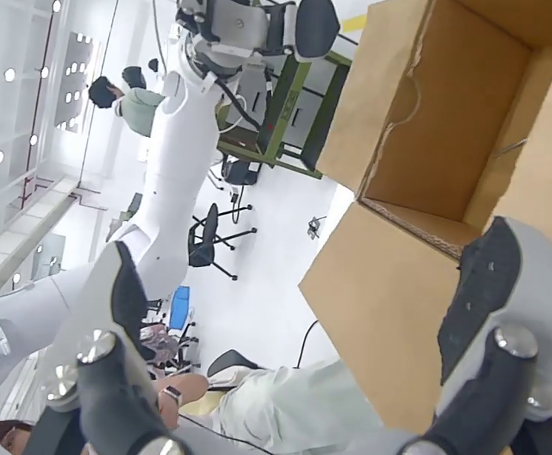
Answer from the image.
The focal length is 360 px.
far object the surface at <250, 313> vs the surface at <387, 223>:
The surface at <250, 313>
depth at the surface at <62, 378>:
0.08 m
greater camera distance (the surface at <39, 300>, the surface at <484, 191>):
The surface at <39, 300>
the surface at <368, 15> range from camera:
0.42 m
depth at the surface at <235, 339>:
3.00 m
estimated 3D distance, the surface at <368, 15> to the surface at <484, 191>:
0.26 m
